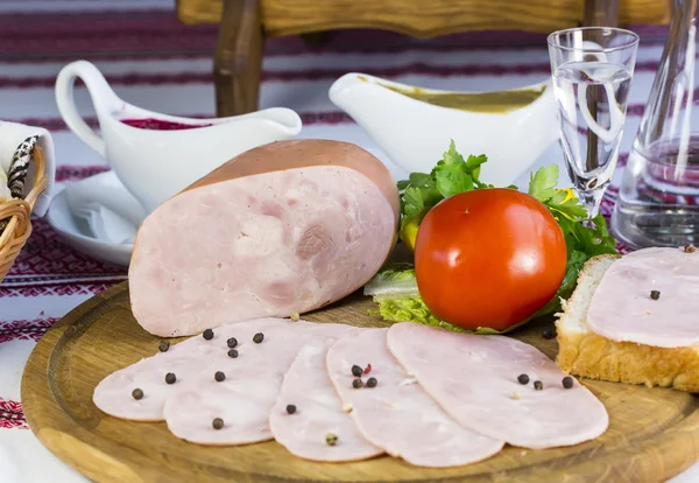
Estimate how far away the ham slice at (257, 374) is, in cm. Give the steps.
Edges: (169, 429), (349, 327)
Real size ≈ 9.7 cm
Size in the image = √((349 − 169)² + (429 − 327)²) = 207 px
Focal length ≈ 2040 px
Distance from the camera = focal length × real size / size in the image = 2040 × 9.7 / 207 = 95.6 cm
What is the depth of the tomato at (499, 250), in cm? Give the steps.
Edges: (413, 258), (567, 258)
Real size ≈ 7.6 cm
Size in the image = 567 − 413 = 154 px
Distance from the camera = focal length × real size / size in the image = 2040 × 7.6 / 154 = 100.7 cm
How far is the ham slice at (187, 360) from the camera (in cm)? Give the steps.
Edges: (104, 413), (295, 322)
Real size ≈ 10.1 cm
Size in the image = √((295 − 104)² + (413 − 322)²) = 212 px
Distance from the camera = focal length × real size / size in the image = 2040 × 10.1 / 212 = 97.2 cm
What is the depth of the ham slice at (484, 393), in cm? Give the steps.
Edges: (386, 343), (608, 425)
Real size ≈ 11.0 cm
Size in the image = √((608 − 386)² + (425 − 343)²) = 237 px
Distance from the camera = focal length × real size / size in the image = 2040 × 11.0 / 237 = 94.7 cm
